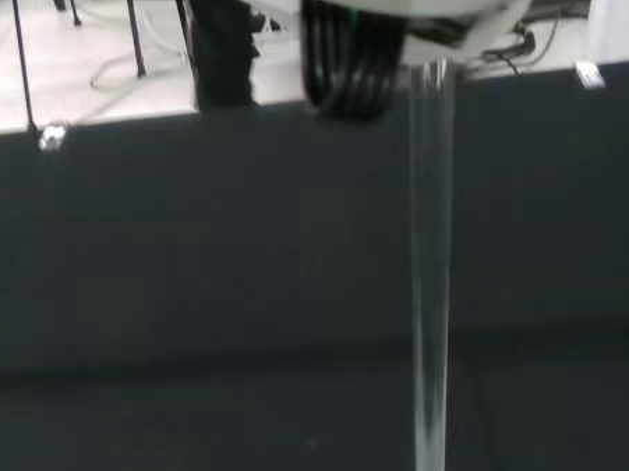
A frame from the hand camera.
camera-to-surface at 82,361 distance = 56.7 cm.
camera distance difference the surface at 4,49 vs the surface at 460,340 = 227.4 cm.
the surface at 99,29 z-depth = 285.7 cm.
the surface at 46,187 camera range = 74.4 cm.
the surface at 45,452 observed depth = 51.1 cm.
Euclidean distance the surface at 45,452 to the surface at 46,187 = 29.9 cm.
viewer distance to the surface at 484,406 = 50.3 cm.
